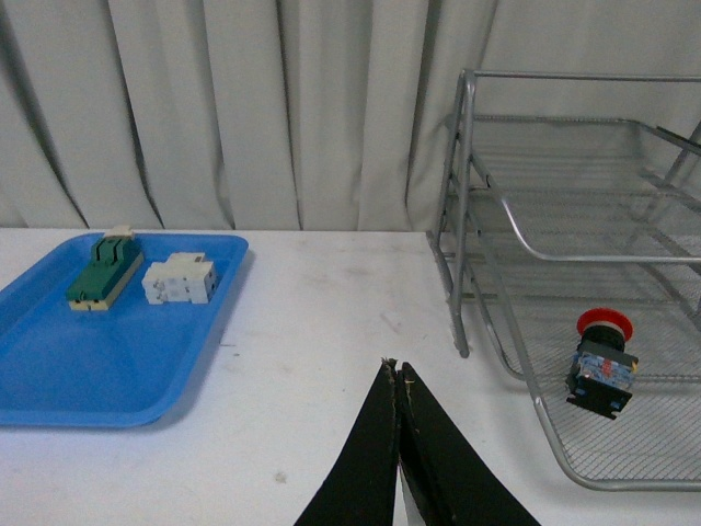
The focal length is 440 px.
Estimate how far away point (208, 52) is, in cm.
53.3
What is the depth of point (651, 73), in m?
0.553
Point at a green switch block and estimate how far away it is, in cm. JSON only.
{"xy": [104, 271], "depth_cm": 54.6}
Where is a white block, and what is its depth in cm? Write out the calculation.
Location: (181, 279)
Edges: (142, 278), (216, 278)
Span in pixels = 216 − 142 = 74 px
Actual span ≈ 8.4 cm
Distance from the camera = focal length × actual span ÷ span in pixels = 440 × 8.4 ÷ 74 = 49.9 cm
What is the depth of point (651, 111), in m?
0.576
